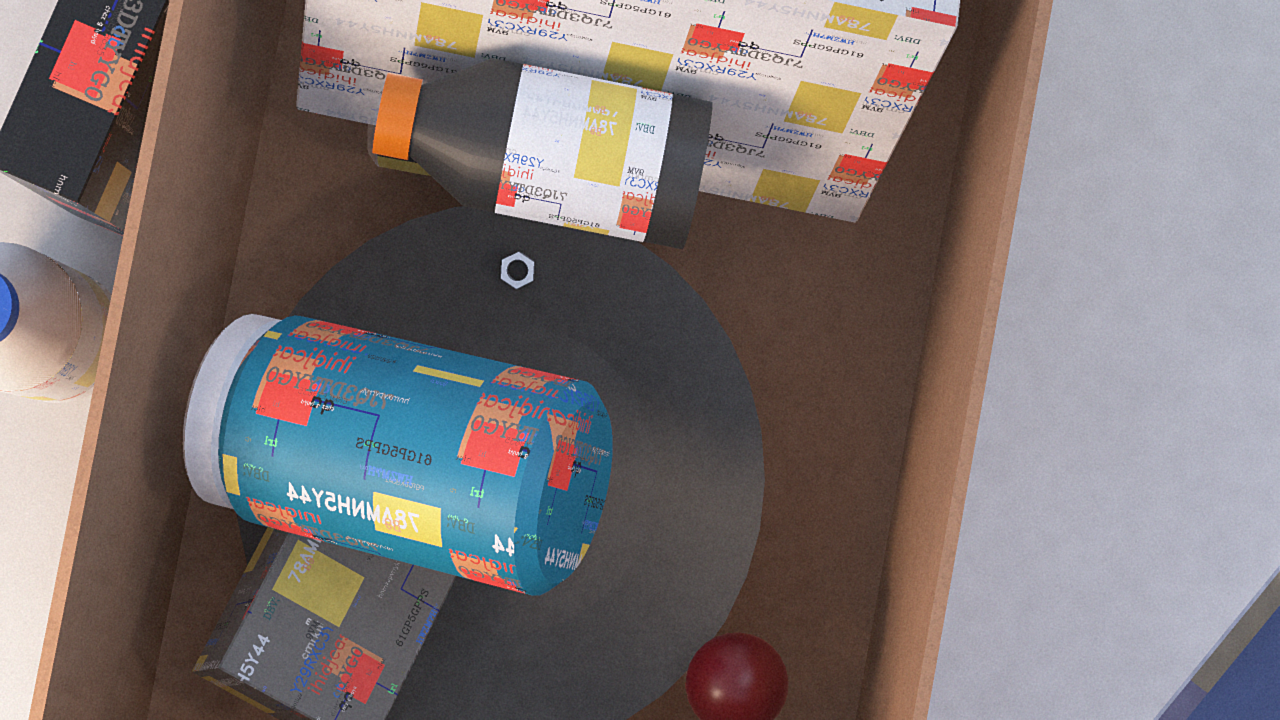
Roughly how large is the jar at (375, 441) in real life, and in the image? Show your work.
Actual size ≈ 15.6 cm
Edges: (189, 395), (605, 499)
Apparent size = √((605 − 189)² + (499 − 395)²) = 429 px
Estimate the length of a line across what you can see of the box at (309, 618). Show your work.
Actual size ≈ 7.4 cm
Edges: (238, 583), (409, 668)
Apparent size = √((409 − 238)² + (668 − 583)²) = 191 px
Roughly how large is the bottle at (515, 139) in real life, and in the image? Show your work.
Actual size ≈ 11.9 cm
Edges: (378, 112), (701, 176)
Apparent size = √((701 − 378)² + (176 − 112)²) = 329 px
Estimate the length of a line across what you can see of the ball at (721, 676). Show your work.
Actual size ≈ 3.9 cm
Edges: (686, 676), (787, 676)
Apparent size = 787 − 686 = 101 px
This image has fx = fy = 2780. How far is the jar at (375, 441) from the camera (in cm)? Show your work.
Distance = focal length × actual size / apparent size = 2780 × 15.6 / 429 = 101.1 cm
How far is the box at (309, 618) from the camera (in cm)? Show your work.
Distance = focal length × actual size / apparent size = 2780 × 7.4 / 191 = 107.7 cm
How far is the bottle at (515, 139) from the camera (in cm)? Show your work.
Distance = focal length × actual size / apparent size = 2780 × 11.9 / 329 = 100.6 cm
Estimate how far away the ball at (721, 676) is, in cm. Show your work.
Distance = focal length × actual size / apparent size = 2780 × 3.9 / 101 = 107.3 cm
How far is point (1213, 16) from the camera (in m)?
1.18
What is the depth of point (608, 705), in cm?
109.2
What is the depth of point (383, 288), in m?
1.13
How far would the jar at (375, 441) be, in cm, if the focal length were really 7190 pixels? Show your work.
Distance = focal length × actual size / apparent size = 7190 × 15.6 / 429 = 261.5 cm
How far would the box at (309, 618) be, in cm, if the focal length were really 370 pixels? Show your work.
Distance = focal length × actual size / apparent size = 370 × 7.4 / 191 = 14.3 cm
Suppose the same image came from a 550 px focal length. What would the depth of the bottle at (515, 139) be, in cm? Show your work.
Distance = focal length × actual size / apparent size = 550 × 11.9 / 329 = 19.9 cm
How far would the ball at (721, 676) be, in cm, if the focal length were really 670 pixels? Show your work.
Distance = focal length × actual size / apparent size = 670 × 3.9 / 101 = 25.9 cm
